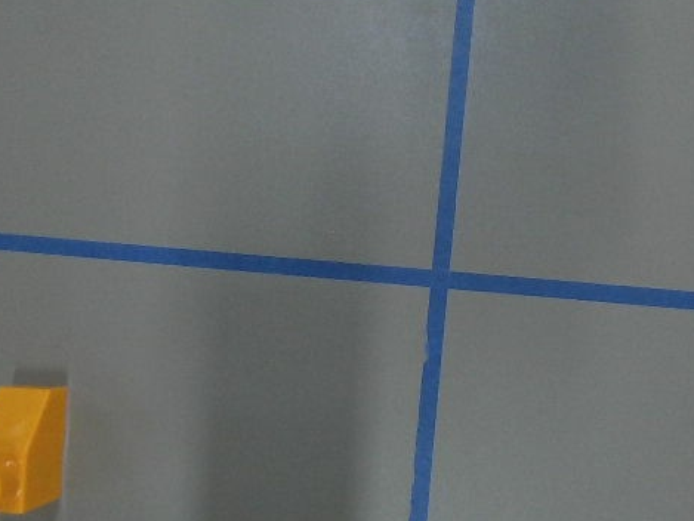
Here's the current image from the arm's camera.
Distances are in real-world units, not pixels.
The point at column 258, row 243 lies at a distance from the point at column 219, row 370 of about 0.075 m.
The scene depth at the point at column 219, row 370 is 0.388 m.
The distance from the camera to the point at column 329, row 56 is 0.399 m.
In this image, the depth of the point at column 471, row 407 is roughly 0.370 m.
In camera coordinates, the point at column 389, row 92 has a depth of 0.393 m.
